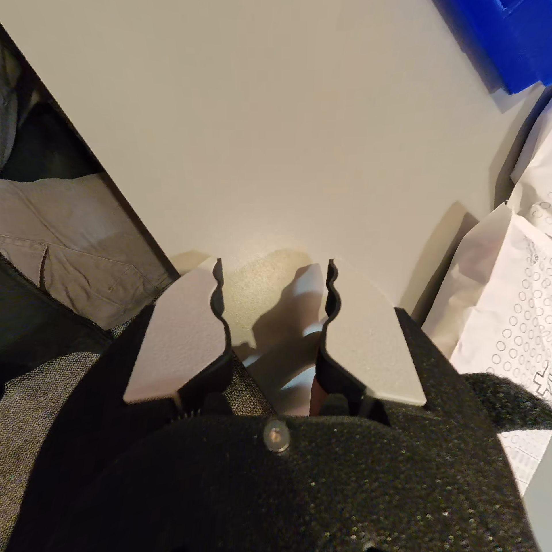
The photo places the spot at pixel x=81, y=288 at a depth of 28 cm.
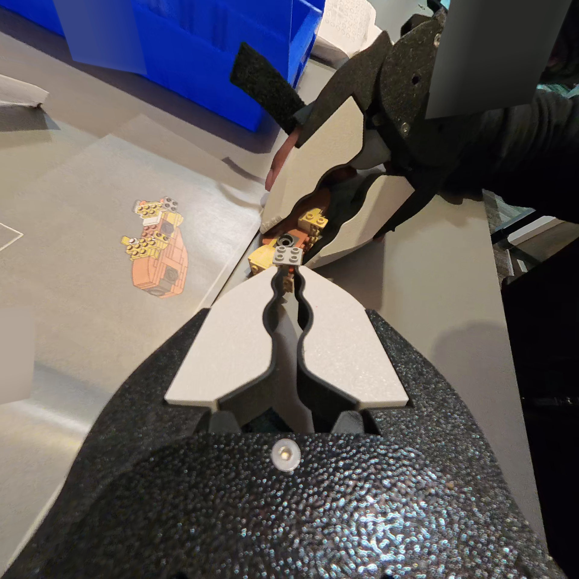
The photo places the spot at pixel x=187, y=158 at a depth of 19 cm.
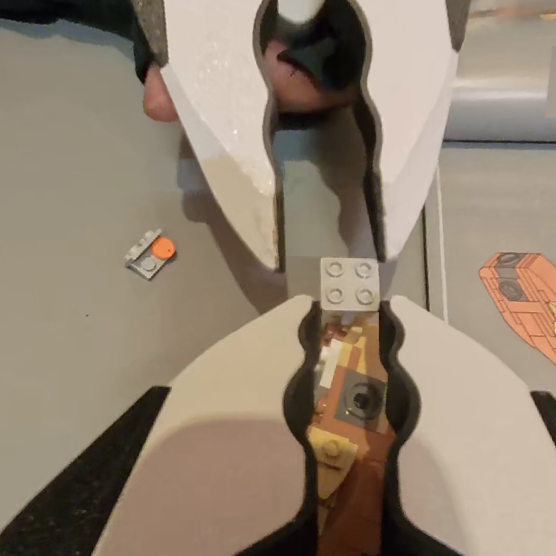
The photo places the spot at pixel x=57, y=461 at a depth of 17 cm.
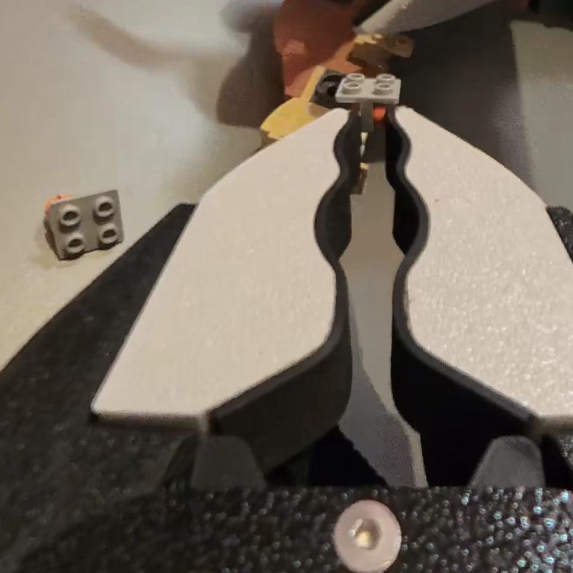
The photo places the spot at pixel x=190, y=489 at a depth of 7 cm.
